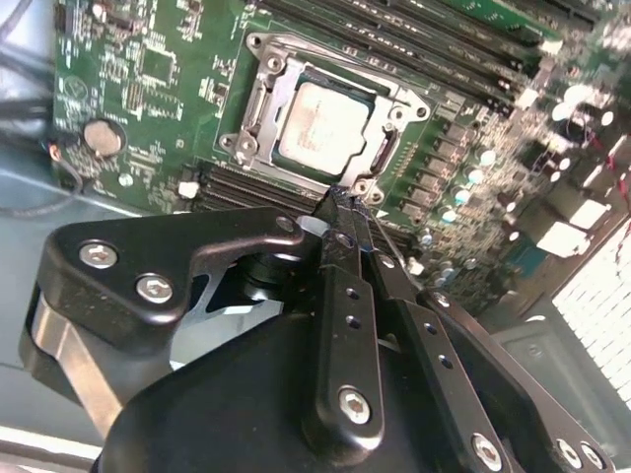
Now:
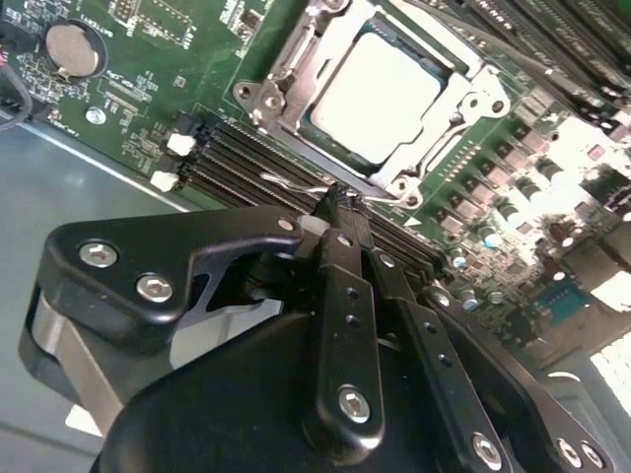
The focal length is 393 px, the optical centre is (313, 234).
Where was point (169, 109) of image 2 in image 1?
[176, 165]
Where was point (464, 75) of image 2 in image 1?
[387, 96]
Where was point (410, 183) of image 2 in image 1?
[368, 184]
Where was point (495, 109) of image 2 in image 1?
[420, 115]
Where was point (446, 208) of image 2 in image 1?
[405, 197]
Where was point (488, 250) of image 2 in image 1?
[451, 225]
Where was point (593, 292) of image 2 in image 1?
[538, 244]
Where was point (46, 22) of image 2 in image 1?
[82, 123]
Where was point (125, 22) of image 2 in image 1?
[135, 111]
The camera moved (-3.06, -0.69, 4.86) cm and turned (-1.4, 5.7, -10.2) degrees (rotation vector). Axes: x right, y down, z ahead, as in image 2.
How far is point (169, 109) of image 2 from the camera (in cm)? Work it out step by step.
Same point in image 1: (176, 165)
Lens distortion: small
With the camera's turn undone = (176, 165) rotated by (1.4, -5.7, 10.2) degrees = (146, 124)
Disparity in x = 146 - 169 = -23 px
Pixels from centre = 146 - 313 = -167 px
Depth = (focal length × move right - pixels from centre × move ahead) / disparity = (393 × (-3.06) - (-167) × 4.86) / (-23) = (-1202.58 - (-811.62)) / (-23) = -390.96 / (-23) = 17.0 cm
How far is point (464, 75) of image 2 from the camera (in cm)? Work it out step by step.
Same point in image 1: (387, 96)
Lens distortion: small
With the camera's turn undone = (387, 96) rotated by (1.4, -5.7, 10.2) degrees = (372, 99)
Disparity in x = 372 - 464 = -92 px
Pixels from centre = 372 - 313 = 59 px
Depth = (focal length × move right - pixels from centre × move ahead) / disparity = (393 × (-3.06) - 59 × 4.86) / (-92) = (-1202.58 - 286.74) / (-92) = -1489.32 / (-92) = 16.2 cm
